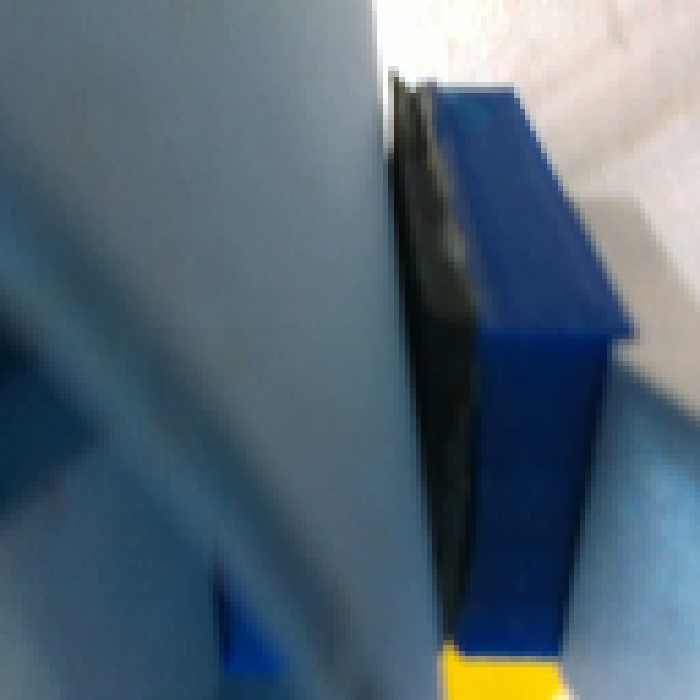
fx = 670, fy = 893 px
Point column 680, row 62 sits 172 millimeters from the camera.
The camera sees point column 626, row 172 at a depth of 184 millimeters.
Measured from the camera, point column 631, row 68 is 172 millimeters away.
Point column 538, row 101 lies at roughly 175 millimeters from the camera.
